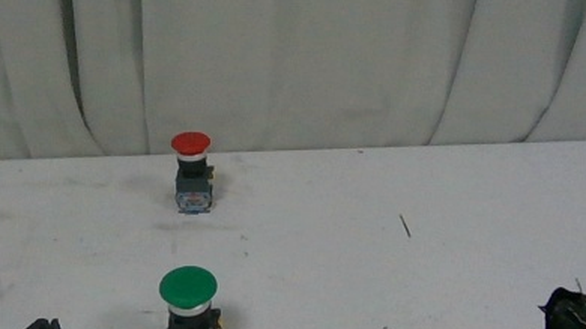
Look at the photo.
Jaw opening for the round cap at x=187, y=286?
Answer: About 3.6 cm, judging by the image.
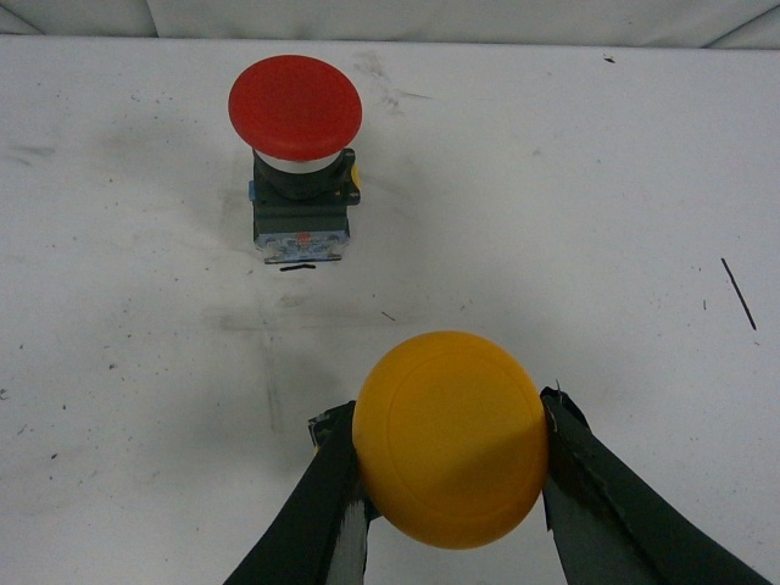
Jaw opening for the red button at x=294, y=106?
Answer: About 3.8 cm, judging by the image.
